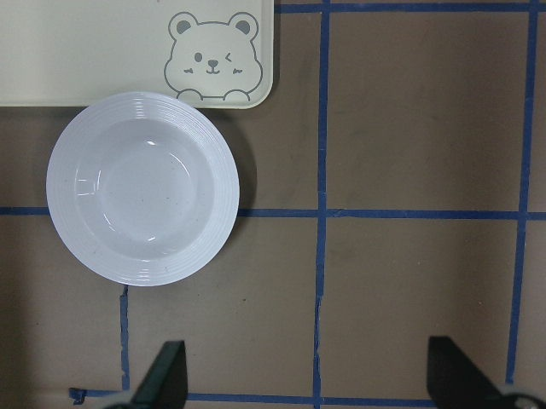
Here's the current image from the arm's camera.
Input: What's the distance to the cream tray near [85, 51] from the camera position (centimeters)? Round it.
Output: 47 cm
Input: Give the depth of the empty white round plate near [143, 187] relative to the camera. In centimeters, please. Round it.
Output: 48 cm
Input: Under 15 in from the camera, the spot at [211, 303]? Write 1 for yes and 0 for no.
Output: 0
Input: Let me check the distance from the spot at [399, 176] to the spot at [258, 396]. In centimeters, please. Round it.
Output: 33 cm
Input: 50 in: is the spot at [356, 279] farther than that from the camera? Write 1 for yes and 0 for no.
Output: 0
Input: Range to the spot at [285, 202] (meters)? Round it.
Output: 0.48 m
